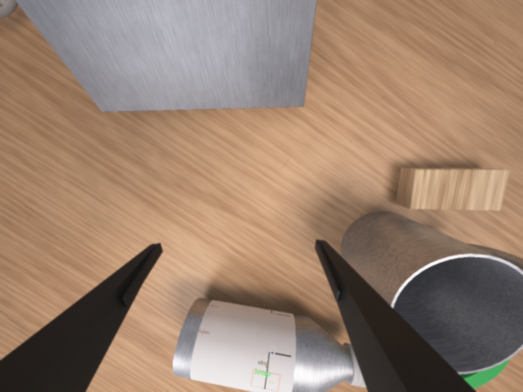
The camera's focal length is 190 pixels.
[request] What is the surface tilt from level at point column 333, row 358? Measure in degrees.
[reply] Around 57 degrees
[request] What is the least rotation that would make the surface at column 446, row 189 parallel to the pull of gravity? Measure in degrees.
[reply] Around 90 degrees
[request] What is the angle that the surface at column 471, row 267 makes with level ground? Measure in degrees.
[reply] Around 90 degrees
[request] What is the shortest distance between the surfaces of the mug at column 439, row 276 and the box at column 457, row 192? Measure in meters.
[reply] Around 0.008 m
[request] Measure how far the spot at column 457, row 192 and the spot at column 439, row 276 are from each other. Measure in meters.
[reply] Around 0.071 m
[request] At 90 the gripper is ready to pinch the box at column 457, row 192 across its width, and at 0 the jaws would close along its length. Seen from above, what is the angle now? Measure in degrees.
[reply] Around 1 degree
